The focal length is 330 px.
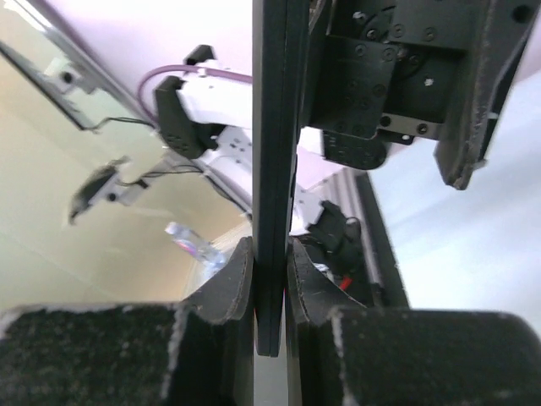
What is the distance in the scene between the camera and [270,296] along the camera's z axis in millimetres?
119

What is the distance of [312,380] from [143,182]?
88.6cm

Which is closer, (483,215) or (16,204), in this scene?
(483,215)

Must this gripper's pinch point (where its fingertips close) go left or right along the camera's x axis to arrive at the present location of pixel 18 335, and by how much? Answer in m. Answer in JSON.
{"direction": "left", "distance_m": 0.024}

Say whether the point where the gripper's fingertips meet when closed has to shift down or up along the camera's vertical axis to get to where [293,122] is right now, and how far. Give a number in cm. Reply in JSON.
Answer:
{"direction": "up", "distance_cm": 3.9}

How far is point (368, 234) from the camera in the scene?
644 millimetres

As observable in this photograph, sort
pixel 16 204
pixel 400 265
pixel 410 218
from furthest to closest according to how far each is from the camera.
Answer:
pixel 16 204, pixel 410 218, pixel 400 265

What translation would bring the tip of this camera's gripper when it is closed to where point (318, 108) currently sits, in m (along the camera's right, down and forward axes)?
(0.026, -0.072, 0.040)

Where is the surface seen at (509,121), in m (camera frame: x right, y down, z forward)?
(0.424, -0.151, 0.589)

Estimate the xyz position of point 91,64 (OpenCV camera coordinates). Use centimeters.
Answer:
(-38.2, -29.4, 68.5)

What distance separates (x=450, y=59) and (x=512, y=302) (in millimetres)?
361

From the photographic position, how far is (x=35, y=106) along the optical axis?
3.932 feet

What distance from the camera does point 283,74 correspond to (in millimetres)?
79

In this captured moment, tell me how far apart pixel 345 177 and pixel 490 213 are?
0.372m

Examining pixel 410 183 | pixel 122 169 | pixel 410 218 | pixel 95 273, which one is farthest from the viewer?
pixel 95 273

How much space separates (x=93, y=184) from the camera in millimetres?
692

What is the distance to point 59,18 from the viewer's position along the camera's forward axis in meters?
0.659

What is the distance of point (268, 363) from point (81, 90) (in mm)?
657

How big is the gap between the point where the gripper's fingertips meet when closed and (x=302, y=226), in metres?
0.355

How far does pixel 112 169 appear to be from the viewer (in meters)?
0.743

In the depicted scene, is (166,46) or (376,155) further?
(166,46)

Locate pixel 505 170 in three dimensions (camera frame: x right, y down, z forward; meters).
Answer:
(0.373, -0.056, 0.527)

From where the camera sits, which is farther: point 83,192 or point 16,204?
point 16,204

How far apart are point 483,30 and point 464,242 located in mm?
431

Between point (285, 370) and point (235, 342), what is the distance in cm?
55.8

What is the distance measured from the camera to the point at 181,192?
135.4 centimetres

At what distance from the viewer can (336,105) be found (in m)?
0.186
